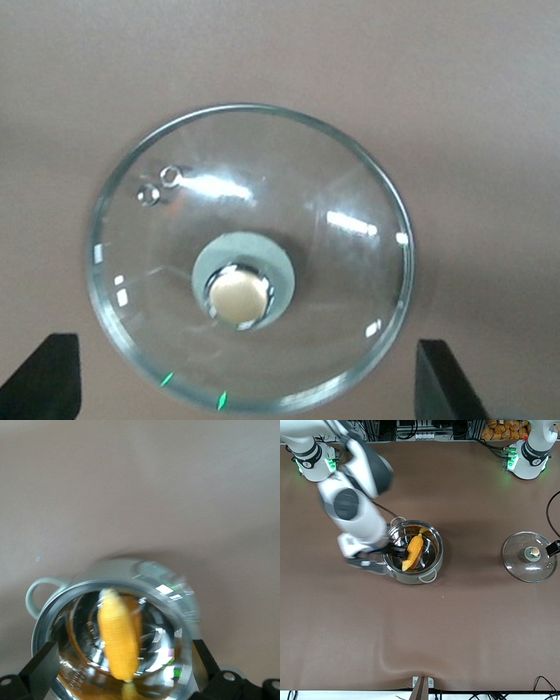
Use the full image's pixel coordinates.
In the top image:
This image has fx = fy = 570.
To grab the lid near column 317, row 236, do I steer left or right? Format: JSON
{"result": "right"}
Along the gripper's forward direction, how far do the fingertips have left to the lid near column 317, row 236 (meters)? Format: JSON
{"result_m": 0.257}
